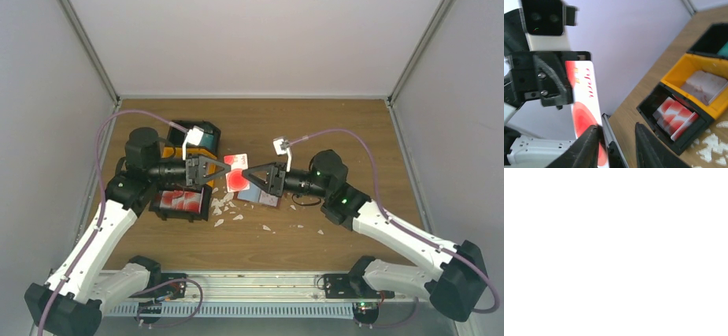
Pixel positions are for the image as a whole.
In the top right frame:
Q: Who's farther from the camera here, pixel [653, 96] or pixel [688, 153]? Use a full sentence.
A: Of pixel [653, 96] and pixel [688, 153], the more remote from the camera is pixel [653, 96].
Q: i need the depth for pixel [546, 125]
[centimetres] Use a full sentence.
A: The range from the camera to pixel [546, 125] is 68.5 centimeters.
Q: Based on this photo, what's the distance between the card at [584, 101] and pixel [688, 153] in centimetres? Use a full sentence.
A: distance from the card at [584, 101] to pixel [688, 153] is roughly 34.4 centimeters
Q: How far does the camera sit from the card at [584, 101] in centimetres? Use a full sentence.
A: The distance between the lens and the card at [584, 101] is 10.3 centimeters.
Q: Not the pixel distance, the real one: how far is pixel [637, 11] from pixel [546, 125] in centimetres? Use a full sentence.
A: The segment joining pixel [637, 11] and pixel [546, 125] has a length of 71.2 centimeters.
